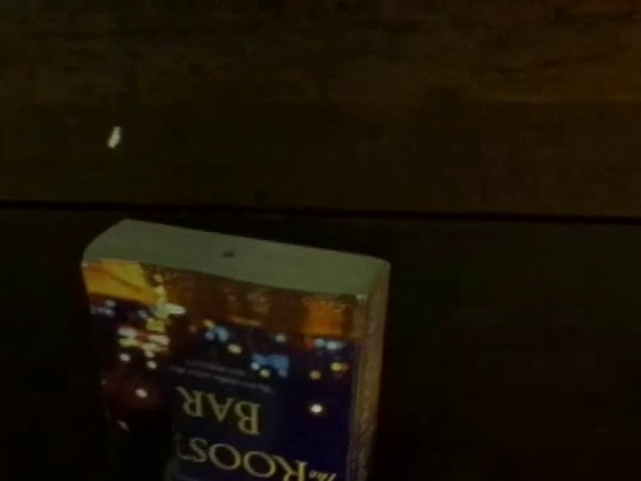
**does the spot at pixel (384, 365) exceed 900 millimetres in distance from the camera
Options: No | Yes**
No

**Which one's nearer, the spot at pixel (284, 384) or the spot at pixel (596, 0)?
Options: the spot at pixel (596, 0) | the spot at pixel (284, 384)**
the spot at pixel (596, 0)

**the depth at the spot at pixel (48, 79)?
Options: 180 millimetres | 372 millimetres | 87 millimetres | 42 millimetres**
372 millimetres

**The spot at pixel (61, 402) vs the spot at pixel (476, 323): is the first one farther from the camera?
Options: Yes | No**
Yes

